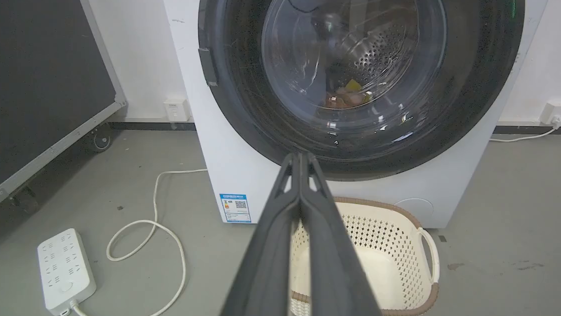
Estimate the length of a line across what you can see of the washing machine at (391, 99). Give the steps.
True size ≈ 61.0 cm
Edges: (188, 99), (506, 99)
Size in pixels = 506 - 188 = 318 px
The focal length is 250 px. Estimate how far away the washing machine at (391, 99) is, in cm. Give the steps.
Depth = focal length × true size / size in pixels = 250 × 61.0 / 318 = 48.0 cm
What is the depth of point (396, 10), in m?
0.404
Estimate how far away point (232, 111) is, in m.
0.461
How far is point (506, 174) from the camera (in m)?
0.883
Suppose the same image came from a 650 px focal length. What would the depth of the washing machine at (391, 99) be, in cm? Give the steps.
Depth = focal length × true size / size in pixels = 650 × 61.0 / 318 = 124.7 cm
